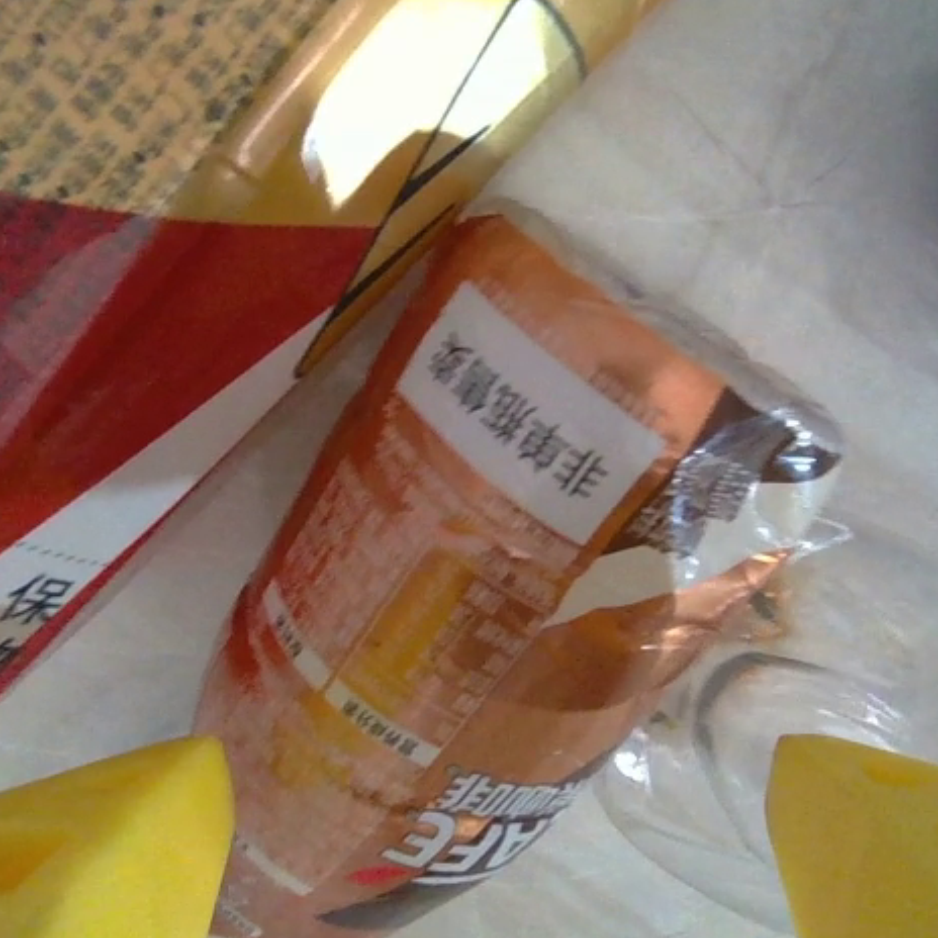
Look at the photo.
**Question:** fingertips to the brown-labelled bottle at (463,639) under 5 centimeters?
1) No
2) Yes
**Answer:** 2)

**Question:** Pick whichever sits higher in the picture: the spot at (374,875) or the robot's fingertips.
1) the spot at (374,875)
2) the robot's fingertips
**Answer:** 2)

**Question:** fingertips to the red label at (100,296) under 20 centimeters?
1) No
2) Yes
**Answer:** 2)

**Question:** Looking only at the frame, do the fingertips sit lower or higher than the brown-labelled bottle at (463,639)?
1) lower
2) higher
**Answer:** 1)

